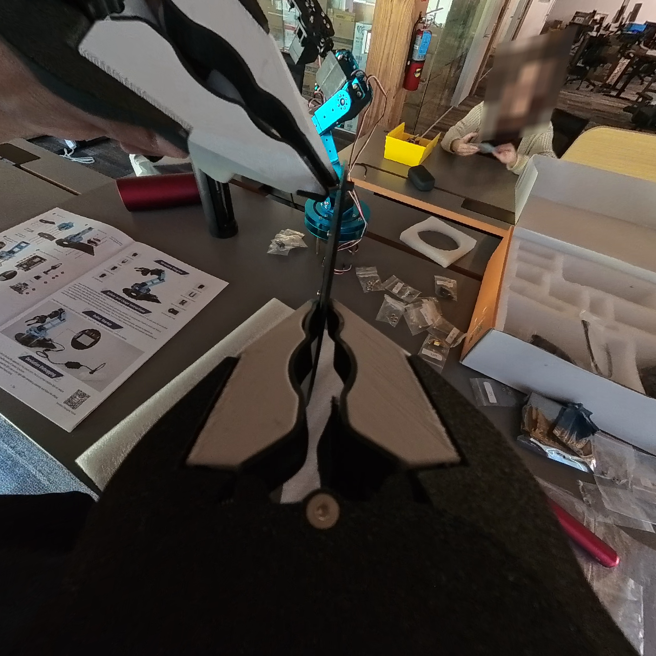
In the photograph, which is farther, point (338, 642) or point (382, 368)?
point (382, 368)

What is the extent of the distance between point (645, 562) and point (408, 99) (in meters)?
4.068

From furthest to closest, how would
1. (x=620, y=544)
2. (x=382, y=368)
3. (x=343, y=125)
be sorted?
(x=343, y=125), (x=620, y=544), (x=382, y=368)

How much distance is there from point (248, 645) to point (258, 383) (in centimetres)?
5.4

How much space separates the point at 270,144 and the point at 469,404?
0.128m

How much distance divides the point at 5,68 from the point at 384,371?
8.08 inches

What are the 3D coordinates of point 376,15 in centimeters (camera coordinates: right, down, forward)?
(32.5, -210.9, 194.0)

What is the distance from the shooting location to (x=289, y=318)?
11.5 cm

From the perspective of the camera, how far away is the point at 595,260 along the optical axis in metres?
0.499

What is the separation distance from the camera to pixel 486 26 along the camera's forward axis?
171.27 inches

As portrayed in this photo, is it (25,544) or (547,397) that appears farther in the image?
(547,397)

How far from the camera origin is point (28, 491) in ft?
3.759

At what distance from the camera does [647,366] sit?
41.4 centimetres

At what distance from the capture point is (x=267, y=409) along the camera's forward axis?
0.076 metres

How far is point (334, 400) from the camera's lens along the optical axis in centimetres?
36.5

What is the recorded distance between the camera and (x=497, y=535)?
5.1 cm

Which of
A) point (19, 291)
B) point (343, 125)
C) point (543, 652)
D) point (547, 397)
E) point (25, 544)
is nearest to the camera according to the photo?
point (543, 652)

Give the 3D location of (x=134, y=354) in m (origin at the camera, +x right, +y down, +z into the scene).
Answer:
(-0.266, 0.037, 0.385)

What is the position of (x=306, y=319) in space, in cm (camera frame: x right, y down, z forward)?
(-0.9, -0.3, 11.5)

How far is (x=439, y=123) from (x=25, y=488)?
5.911 m

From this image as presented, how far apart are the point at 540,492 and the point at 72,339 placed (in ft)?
1.694

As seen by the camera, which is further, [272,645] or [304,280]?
[304,280]

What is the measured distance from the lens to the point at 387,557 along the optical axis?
0.149 feet
